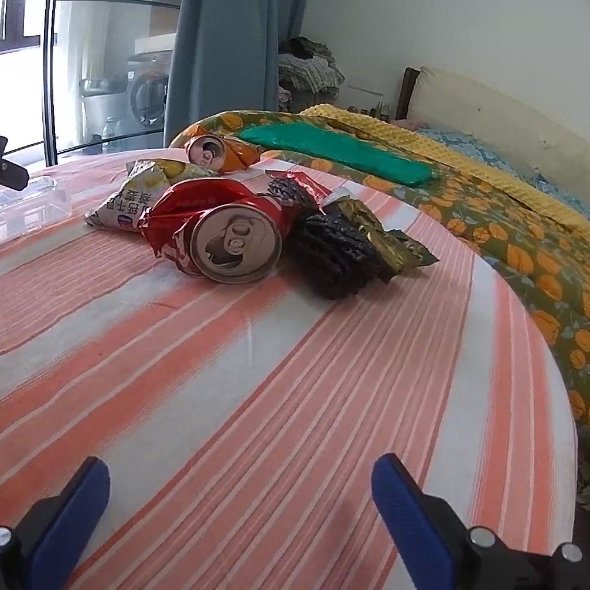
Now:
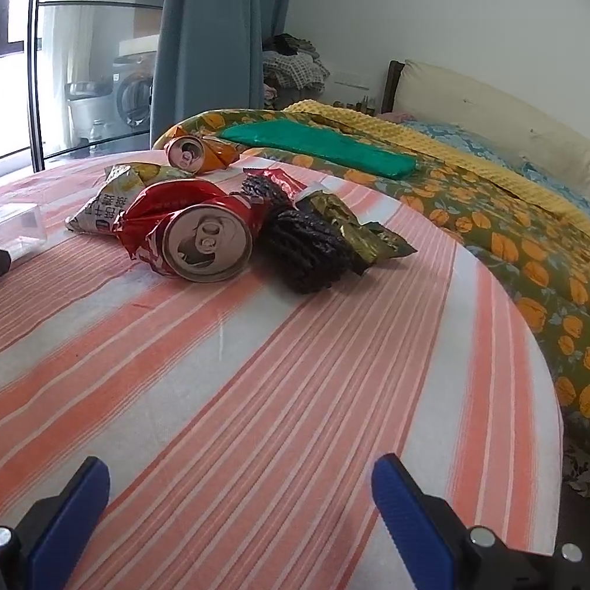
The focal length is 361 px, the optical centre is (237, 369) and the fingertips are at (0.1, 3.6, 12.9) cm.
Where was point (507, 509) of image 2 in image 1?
[527, 522]
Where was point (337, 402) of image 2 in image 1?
[367, 412]
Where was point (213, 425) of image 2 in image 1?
[244, 431]
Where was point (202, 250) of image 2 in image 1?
[230, 251]
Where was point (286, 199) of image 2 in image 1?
[313, 203]
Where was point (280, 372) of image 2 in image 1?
[310, 379]
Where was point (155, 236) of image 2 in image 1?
[183, 234]
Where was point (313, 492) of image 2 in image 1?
[346, 501]
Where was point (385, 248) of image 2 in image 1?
[410, 257]
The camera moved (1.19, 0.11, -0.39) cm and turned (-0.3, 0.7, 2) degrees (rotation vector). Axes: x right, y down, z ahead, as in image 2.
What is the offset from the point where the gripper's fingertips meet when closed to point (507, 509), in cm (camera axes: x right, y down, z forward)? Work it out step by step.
Same point in image 1: (527, 522)
Lens distortion: too large to triangulate
Depth by eye: about 12.2 cm
Right of the camera: about 12.4 cm
Down from the camera: about 6.5 cm
Offset = (right, down, depth) - fingertips = (12.4, 6.5, 12.2) - (0.1, 3.6, 12.9) = (12.3, 2.9, -0.7) cm
Is that point where the fingertips would close? no
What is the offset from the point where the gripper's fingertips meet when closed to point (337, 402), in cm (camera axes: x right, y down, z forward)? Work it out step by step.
Same point in image 1: (367, 412)
Lens distortion: too large to triangulate
Depth by eye: about 16.1 cm
Right of the camera = (x - centre x) * depth / focal length = (337 - 237) * 16.1 / 361 = 4.5 cm
Down from the camera = (y - centre y) * depth / focal length = (402 - 369) * 16.1 / 361 = 1.5 cm
Offset = (right, down, depth) - fingertips = (4.5, 1.5, 16.1) - (0.1, 3.6, 12.9) = (4.4, -2.1, 3.2) cm
Is that point where the fingertips would close? no
